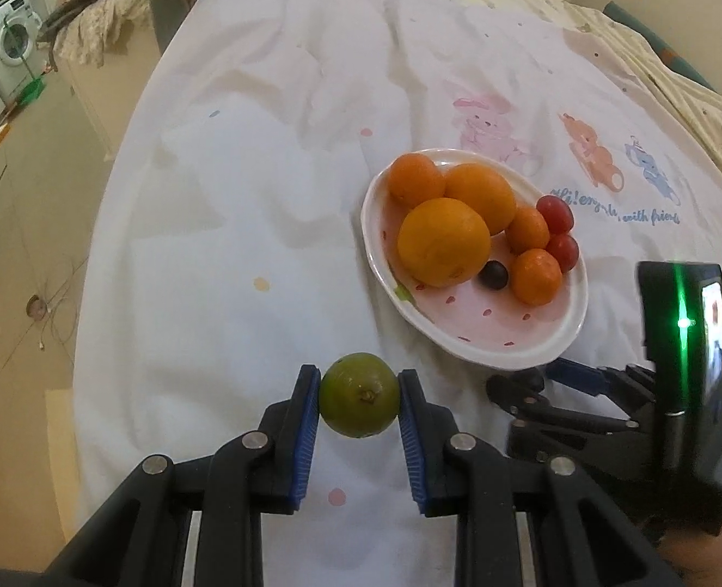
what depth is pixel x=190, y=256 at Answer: 19.3 cm
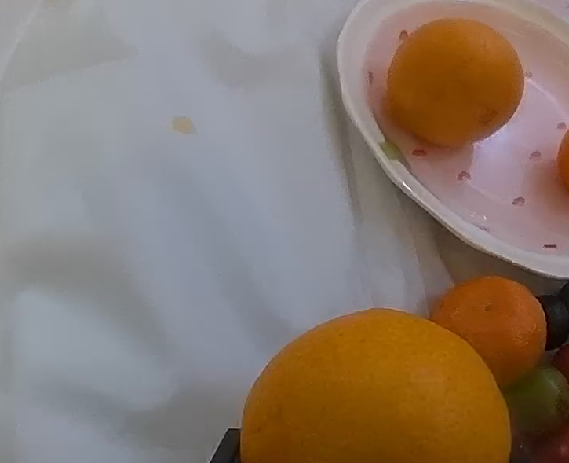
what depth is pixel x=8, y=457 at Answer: 13.7 cm
